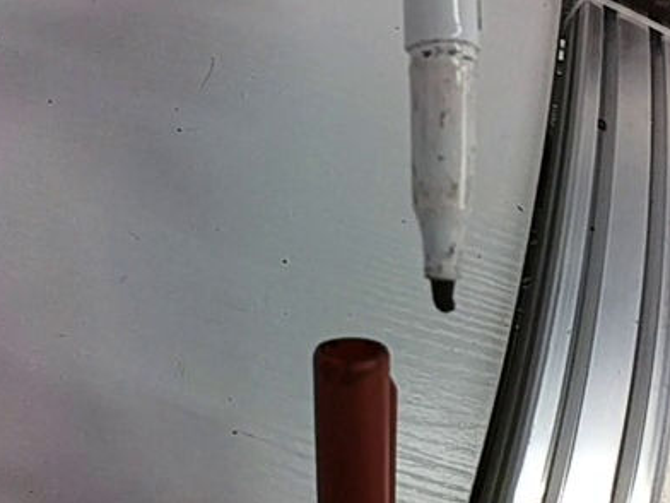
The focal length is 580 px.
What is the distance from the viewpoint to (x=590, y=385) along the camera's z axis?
7.77 inches

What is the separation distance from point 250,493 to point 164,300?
73 millimetres

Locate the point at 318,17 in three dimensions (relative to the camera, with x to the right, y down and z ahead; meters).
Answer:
(-0.008, -0.107, 0.254)

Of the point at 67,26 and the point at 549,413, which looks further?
the point at 67,26

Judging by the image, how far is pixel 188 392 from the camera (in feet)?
0.623

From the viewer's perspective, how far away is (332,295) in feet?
0.686

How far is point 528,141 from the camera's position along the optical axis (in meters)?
0.246

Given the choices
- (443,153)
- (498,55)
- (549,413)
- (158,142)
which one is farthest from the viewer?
(498,55)

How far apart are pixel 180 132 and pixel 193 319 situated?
76 mm

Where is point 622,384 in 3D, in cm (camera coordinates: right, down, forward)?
(10.9, 5.1, 19.9)

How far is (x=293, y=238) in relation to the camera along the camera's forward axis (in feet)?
0.704

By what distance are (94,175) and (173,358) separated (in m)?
0.079

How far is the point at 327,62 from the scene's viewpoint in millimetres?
245

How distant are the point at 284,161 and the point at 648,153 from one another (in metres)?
0.167

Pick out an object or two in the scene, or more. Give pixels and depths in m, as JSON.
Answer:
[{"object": "red cap", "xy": [354, 447], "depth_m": 0.079}]

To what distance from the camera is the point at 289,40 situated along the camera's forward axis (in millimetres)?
247

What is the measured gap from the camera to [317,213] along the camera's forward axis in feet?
0.720

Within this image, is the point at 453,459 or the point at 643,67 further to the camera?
the point at 643,67
